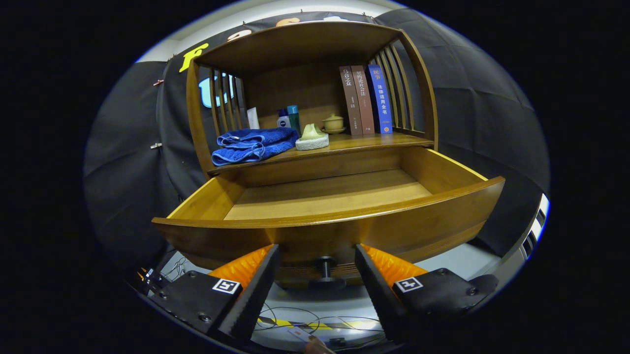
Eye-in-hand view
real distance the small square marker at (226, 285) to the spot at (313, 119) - 638 millimetres
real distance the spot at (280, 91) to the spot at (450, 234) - 703 millimetres
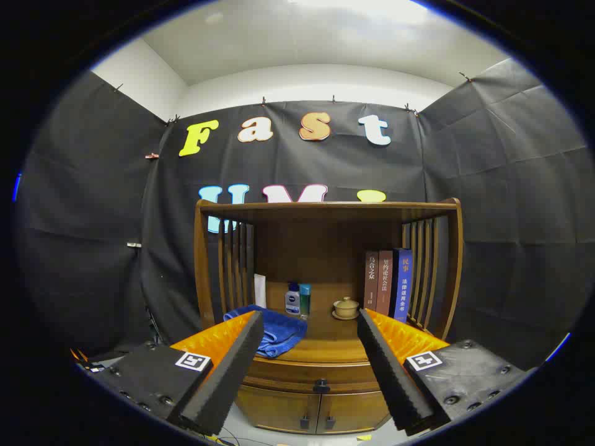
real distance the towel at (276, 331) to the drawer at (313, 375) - 149 millimetres
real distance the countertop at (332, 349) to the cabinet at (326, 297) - 291 millimetres
